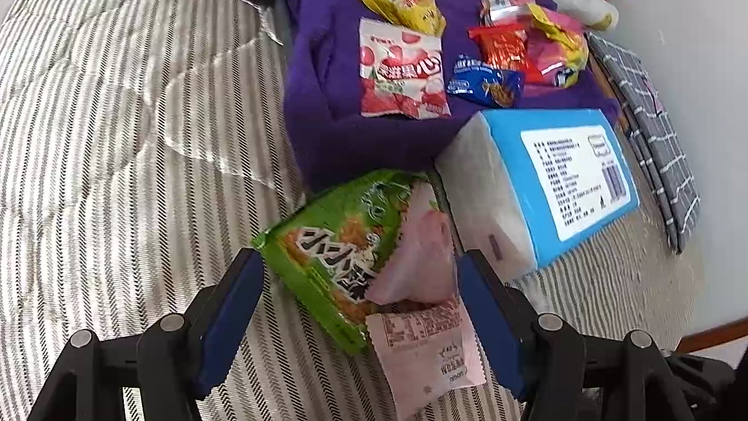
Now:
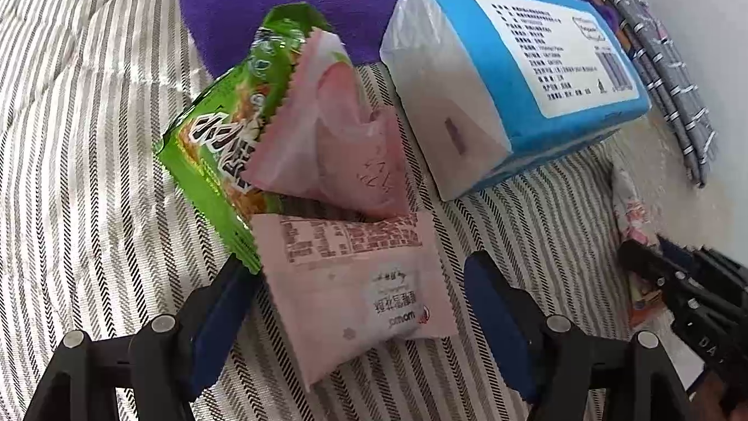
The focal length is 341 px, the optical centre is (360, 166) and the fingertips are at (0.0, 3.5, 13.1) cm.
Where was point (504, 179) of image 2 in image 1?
[524, 275]
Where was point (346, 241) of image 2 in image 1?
[423, 328]
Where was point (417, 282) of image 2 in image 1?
[463, 350]
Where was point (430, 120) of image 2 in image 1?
[475, 230]
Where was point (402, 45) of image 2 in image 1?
[460, 168]
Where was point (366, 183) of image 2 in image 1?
[437, 288]
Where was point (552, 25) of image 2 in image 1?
[573, 152]
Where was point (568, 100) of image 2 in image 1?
[577, 222]
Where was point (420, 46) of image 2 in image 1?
[478, 176]
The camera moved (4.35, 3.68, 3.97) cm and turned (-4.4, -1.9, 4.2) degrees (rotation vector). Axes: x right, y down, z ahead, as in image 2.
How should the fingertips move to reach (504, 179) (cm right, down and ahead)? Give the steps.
In image 1: (524, 275)
Lens distortion: too large to triangulate
Estimated depth: about 15.7 cm
Right of the camera: about 7.1 cm
Down from the camera: about 0.6 cm
From the fingertips = (right, down, depth) - fingertips = (7.1, 0.6, 15.7) - (0.0, 3.5, 13.1) = (7.1, -2.9, 2.6) cm
Would the fingertips close on that exact spot? no
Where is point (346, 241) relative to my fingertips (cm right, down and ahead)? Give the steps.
In image 1: (423, 328)
Lens distortion: too large to triangulate
Estimated depth: about 10.7 cm
Right of the camera = (x - centre x) * depth / focal length = (346 - 360) * 10.7 / 341 = -0.4 cm
Down from the camera = (y - centre y) * depth / focal length = (241 - 166) * 10.7 / 341 = 2.4 cm
From the fingertips = (right, down, depth) - fingertips = (-0.4, 2.4, 10.7) - (0.0, 3.5, 13.1) = (-0.4, -1.1, -2.4) cm
Would the fingertips close on that exact spot? maybe
